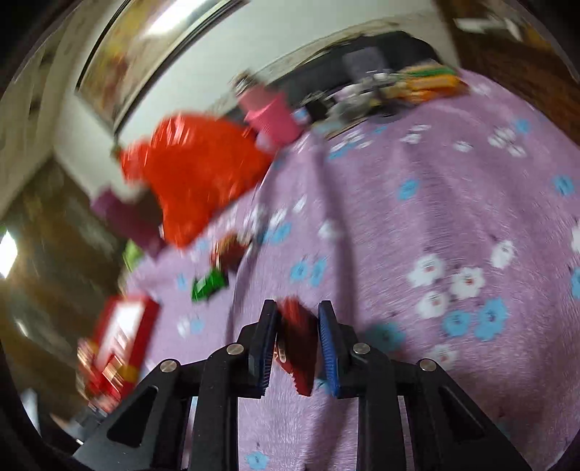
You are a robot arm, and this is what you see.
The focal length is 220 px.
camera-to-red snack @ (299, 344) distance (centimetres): 11
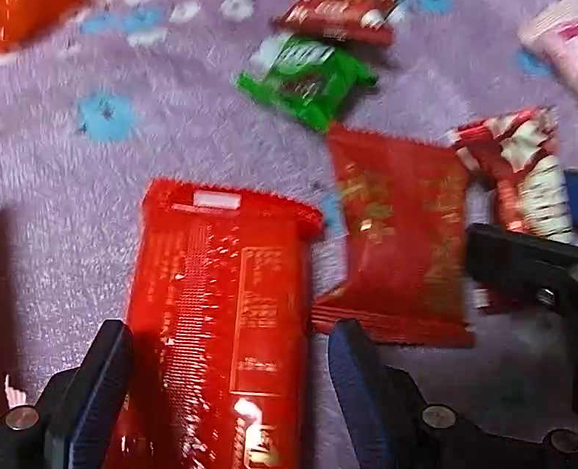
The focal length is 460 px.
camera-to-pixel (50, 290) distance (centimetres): 14
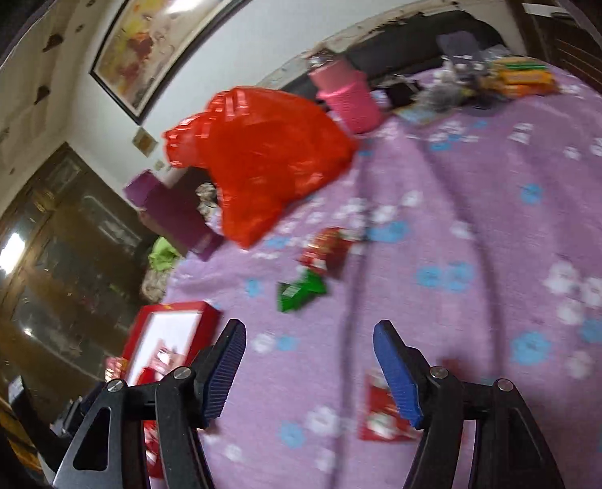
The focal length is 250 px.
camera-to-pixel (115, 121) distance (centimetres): 187
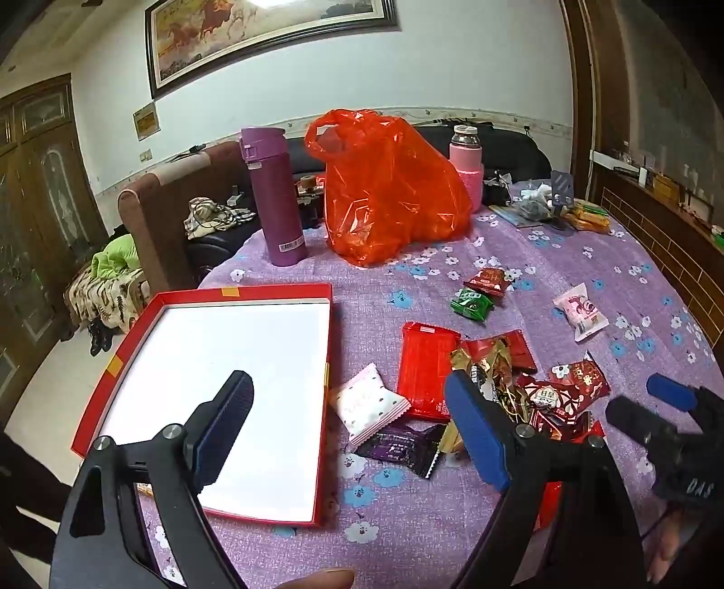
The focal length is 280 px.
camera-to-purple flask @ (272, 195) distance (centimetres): 38
